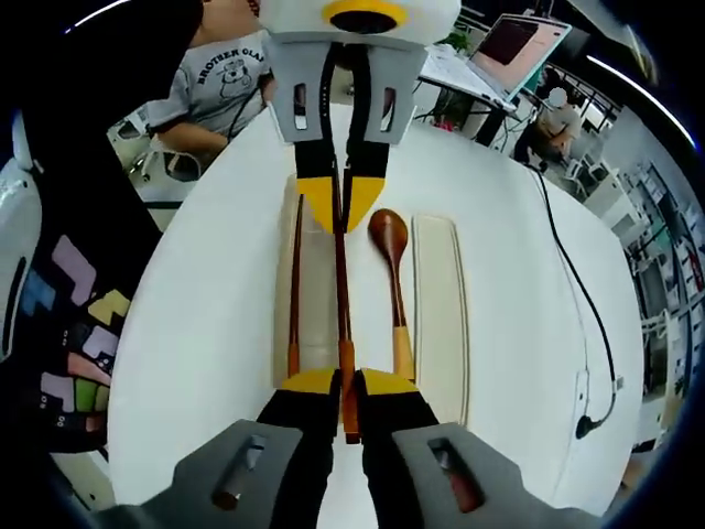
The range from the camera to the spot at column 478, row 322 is 8.0 in.
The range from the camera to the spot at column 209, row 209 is 9.0 in.
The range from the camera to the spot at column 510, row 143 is 52.0 in.
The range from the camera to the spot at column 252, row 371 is 6.3 in.
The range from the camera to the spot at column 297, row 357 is 6.7 in.
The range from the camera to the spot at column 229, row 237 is 8.5 in.
